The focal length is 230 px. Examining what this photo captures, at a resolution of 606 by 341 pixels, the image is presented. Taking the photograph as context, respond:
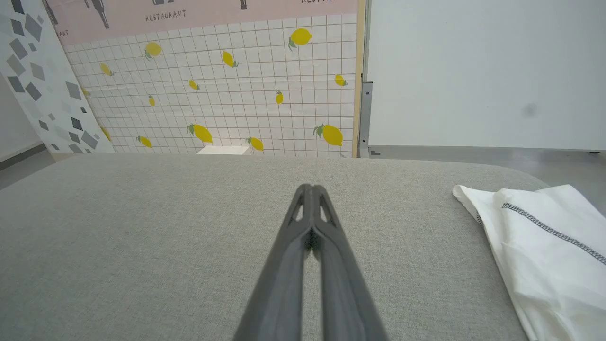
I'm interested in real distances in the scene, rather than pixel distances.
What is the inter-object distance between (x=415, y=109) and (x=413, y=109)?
1.0 centimetres

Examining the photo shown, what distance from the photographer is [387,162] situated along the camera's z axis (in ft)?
1.389

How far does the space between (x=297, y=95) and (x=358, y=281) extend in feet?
2.919

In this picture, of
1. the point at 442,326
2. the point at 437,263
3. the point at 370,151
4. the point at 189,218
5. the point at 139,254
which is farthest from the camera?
the point at 370,151

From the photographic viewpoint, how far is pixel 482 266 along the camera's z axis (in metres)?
0.217

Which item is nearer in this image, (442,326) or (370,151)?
(442,326)

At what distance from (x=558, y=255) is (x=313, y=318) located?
22.1 centimetres

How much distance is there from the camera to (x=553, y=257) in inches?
7.55

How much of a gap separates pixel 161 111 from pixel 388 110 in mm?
1025

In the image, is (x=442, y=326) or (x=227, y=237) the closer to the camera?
(x=442, y=326)

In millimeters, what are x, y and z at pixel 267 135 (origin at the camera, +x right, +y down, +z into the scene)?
(-152, -152, 1010)

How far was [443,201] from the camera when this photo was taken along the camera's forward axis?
30.8 centimetres

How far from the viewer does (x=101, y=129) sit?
1.178 metres

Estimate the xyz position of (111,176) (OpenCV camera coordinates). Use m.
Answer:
(-0.368, 0.011, 0.436)

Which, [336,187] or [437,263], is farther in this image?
[336,187]

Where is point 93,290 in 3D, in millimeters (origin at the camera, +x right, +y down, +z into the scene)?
(-214, 121, 227)

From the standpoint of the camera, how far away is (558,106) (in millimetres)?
881

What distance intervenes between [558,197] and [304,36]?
77.4cm

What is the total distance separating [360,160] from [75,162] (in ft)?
2.145

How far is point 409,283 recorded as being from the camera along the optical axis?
208 millimetres

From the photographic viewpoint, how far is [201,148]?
1105mm

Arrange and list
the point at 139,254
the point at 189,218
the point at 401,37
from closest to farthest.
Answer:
the point at 139,254 → the point at 189,218 → the point at 401,37

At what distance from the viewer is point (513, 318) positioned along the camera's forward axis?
0.573ft
